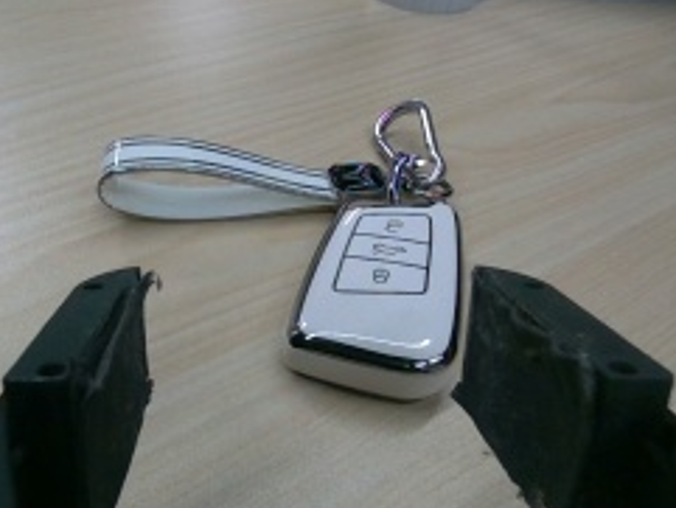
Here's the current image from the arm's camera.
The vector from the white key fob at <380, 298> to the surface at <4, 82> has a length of 19 centimeters.
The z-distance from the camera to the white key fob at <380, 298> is 15 centimeters.
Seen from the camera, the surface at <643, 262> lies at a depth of 20 centimeters.
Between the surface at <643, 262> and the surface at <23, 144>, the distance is 21 centimeters.
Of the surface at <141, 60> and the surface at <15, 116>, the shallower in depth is the surface at <15, 116>.
